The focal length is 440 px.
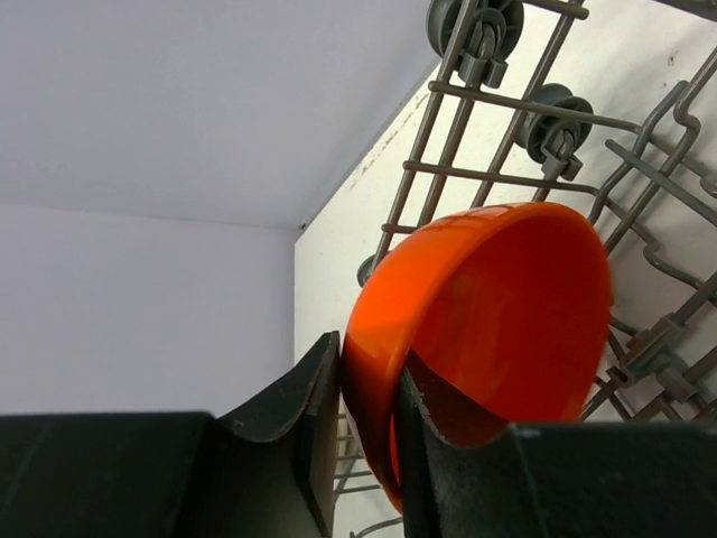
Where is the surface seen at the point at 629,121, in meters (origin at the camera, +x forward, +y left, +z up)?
(0.179, -0.108, 0.064)

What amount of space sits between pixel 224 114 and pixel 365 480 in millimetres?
419

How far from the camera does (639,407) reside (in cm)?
16.6

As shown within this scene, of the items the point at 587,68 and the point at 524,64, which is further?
the point at 524,64

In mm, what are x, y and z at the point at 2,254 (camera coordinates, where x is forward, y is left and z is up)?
(751, 630, 36)

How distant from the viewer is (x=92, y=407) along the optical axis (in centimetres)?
75.9

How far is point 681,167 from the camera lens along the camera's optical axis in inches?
6.09

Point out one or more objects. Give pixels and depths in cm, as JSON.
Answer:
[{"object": "bowl", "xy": [504, 304], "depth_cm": 17.8}]

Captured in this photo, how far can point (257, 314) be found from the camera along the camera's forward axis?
2.909ft

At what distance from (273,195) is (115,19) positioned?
400mm

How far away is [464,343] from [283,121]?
0.397m

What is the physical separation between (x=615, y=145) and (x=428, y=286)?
119mm

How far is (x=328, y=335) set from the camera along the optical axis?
0.134 m

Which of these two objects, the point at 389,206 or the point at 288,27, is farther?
the point at 389,206

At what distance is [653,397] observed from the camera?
160 mm

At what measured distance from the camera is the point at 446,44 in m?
0.148

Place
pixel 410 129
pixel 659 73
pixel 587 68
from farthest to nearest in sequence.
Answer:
pixel 410 129 → pixel 587 68 → pixel 659 73

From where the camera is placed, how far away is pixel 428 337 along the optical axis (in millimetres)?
173
